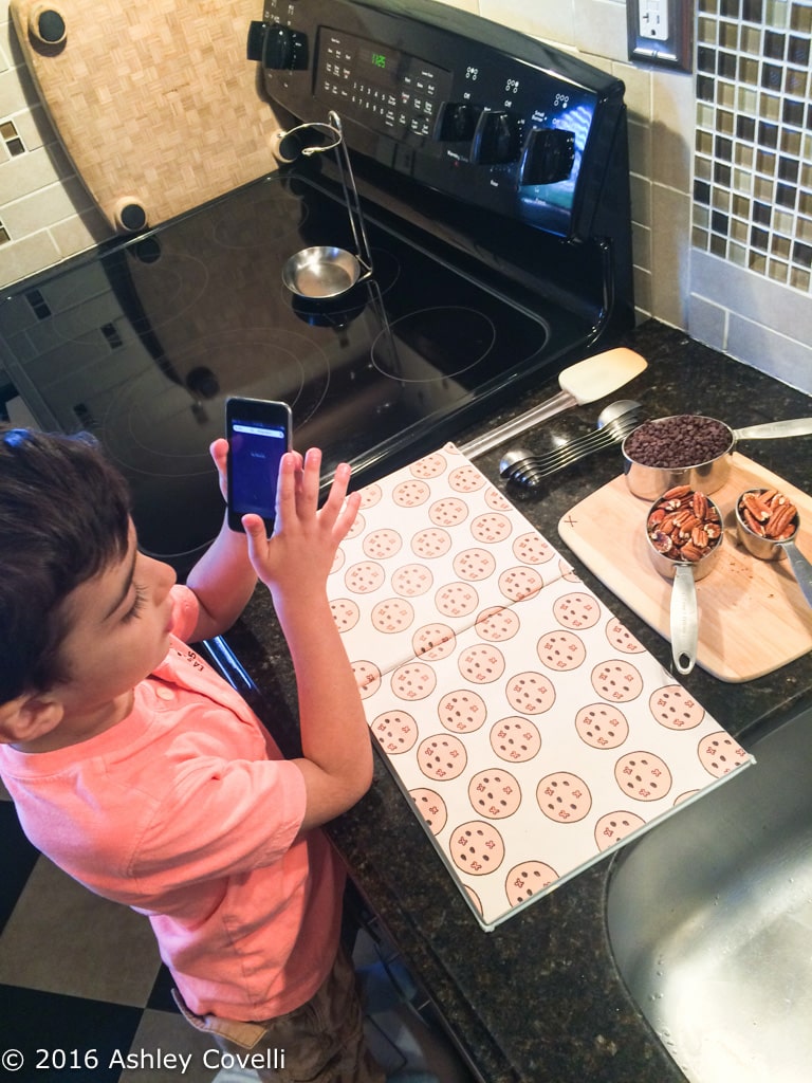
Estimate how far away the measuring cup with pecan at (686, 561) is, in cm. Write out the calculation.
Edge pixels: (684, 486), (684, 675)
Physical size ~ 17.0 cm
Size in pixels = 675 - 486 = 189 px
Focal length ~ 820 px
Depth = focal length * physical size / size in pixels = 820 * 17.0 / 189 = 73.8 cm
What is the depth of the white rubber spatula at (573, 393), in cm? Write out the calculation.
Edge pixels: (459, 448), (643, 357)
Physical size ~ 23.9 cm
Size in pixels = sqrt((643 - 459)**2 + (448 - 357)**2) = 205 px
Depth = focal length * physical size / size in pixels = 820 * 23.9 / 205 = 95.6 cm
